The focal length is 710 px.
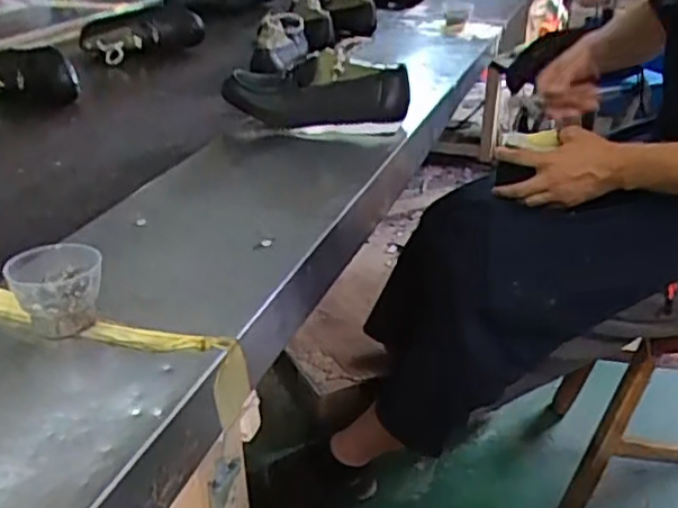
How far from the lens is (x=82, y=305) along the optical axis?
516 millimetres

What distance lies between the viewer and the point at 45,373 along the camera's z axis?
19.10 inches

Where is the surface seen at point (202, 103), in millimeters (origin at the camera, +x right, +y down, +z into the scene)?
(-219, -242, 1153)

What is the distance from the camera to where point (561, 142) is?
0.963 metres

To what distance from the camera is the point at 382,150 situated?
0.887 meters

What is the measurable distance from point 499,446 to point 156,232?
922 mm

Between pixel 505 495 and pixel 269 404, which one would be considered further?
pixel 269 404

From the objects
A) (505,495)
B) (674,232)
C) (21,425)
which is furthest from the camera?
(505,495)

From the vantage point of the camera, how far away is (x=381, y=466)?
4.184 ft

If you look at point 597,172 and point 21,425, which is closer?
point 21,425

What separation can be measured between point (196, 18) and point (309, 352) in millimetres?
712

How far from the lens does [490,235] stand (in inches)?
40.26

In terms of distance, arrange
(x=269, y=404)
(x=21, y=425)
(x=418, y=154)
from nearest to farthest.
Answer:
(x=21, y=425) → (x=418, y=154) → (x=269, y=404)

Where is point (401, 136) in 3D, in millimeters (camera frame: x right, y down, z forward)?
(77, -143, 865)

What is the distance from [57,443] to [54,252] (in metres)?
0.164

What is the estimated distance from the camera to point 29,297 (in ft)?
1.668

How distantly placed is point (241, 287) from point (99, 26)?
3.451 feet

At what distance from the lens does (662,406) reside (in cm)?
141.3

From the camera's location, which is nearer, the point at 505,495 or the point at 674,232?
the point at 674,232

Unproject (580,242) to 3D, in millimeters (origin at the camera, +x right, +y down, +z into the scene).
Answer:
(316, -15, 921)

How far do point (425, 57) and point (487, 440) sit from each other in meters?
0.742

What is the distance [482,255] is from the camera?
40.52 inches

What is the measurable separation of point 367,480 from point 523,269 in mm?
520
